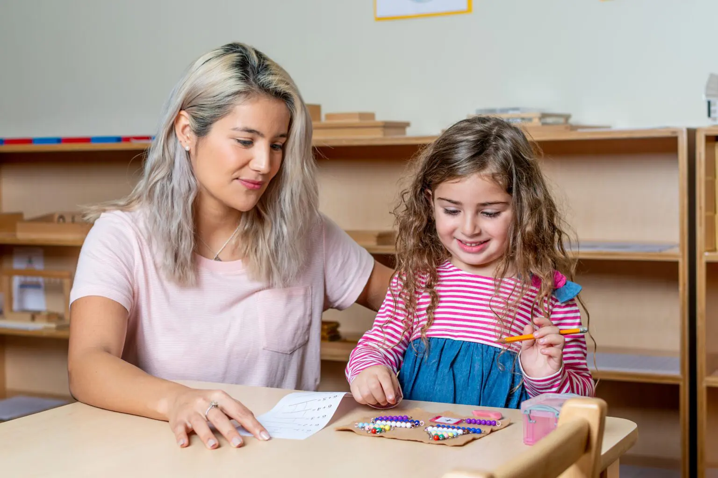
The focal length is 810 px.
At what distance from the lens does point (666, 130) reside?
7.64ft

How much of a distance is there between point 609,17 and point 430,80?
0.64 m

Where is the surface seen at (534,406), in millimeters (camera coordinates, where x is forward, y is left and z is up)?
(1114, -242, -232)

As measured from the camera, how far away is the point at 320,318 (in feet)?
6.17

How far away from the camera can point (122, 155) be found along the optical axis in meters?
3.43

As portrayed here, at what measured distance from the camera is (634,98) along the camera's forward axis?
8.63 feet

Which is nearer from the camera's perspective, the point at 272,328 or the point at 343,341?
the point at 272,328

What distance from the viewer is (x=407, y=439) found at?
3.75 ft

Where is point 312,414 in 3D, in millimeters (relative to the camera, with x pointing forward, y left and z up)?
(1273, 73, -277)

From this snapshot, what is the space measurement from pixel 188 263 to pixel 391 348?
0.46m

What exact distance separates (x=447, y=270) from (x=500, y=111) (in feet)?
3.64

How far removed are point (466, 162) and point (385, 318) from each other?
13.7 inches

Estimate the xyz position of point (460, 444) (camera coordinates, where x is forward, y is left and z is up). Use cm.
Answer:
(111, -14, -28)

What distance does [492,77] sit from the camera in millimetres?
2809

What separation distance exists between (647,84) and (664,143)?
0.67 feet

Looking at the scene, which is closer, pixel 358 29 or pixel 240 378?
pixel 240 378

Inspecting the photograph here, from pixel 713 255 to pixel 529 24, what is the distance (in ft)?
3.23

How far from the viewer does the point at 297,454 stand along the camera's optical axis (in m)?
1.11

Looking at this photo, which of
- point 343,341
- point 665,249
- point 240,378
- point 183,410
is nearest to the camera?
point 183,410

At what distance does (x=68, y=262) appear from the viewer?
3549mm

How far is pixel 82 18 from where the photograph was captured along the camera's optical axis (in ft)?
11.5

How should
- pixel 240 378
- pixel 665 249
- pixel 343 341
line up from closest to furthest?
pixel 240 378 < pixel 665 249 < pixel 343 341
